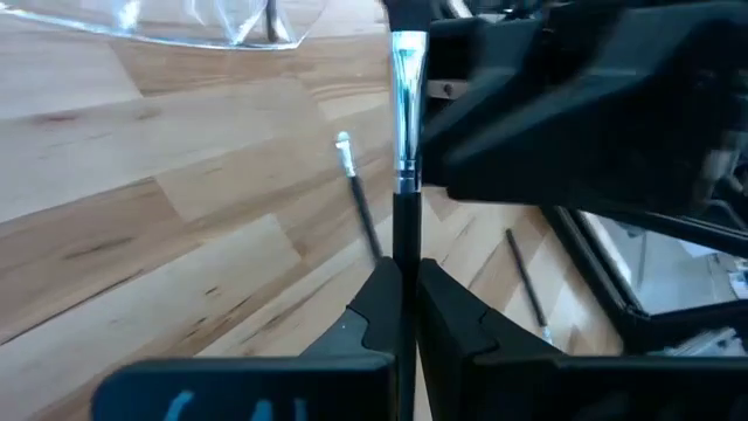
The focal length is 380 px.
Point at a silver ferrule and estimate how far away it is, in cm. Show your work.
Position in the image: (409, 41)
Opposite edges: (409, 32), (409, 192)
Size in the image = 192 - 32 = 160 px
True size ~ 3.9 cm
Distance from the camera = focal length * true size / size in the image = 380 * 3.9 / 160 = 9.3 cm
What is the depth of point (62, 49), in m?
0.189
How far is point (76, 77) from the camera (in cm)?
18.8
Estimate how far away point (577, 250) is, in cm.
49.1
